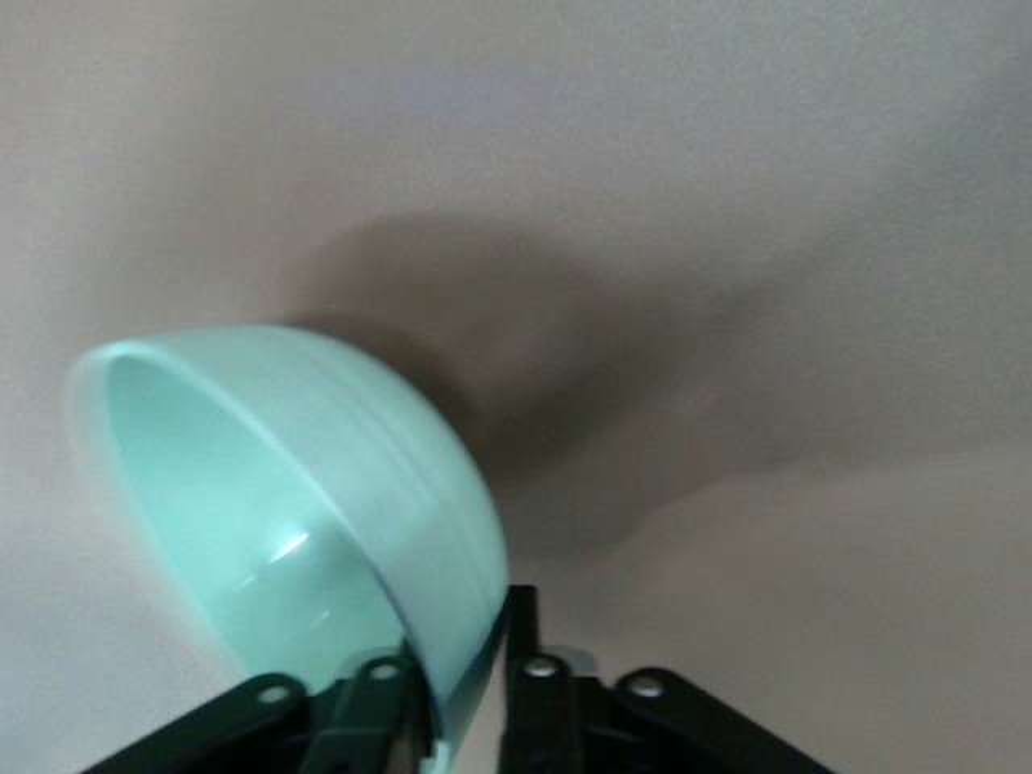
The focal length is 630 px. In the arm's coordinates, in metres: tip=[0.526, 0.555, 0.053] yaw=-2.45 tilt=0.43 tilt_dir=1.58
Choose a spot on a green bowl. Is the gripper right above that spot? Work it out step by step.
Green bowl: at (292, 502)
Where the gripper would land: (529, 503)
Error right in the image ≈ -0.075 m
Error up in the image ≈ 0.002 m
Image right, in the arm's axes = (cos(yaw), sin(yaw)) = (cos(-2.45), sin(-2.45)) = (-0.770, -0.638)
Image up, in the arm's axes = (-sin(yaw), cos(yaw)) = (0.638, -0.770)
Move = error right * image right + error up * image up = -0.075 * (-0.770, -0.638) + 0.002 * (0.638, -0.770) = (0.059, 0.046) m
New position = tip + move = (0.526, 0.555) + (0.059, 0.046) = (0.585, 0.601) m
Distance to move = sqrt(0.059^2 + 0.046^2) = 0.075 m
Lined up (within 0.02 m)? 0.075 >= 0.02, so no
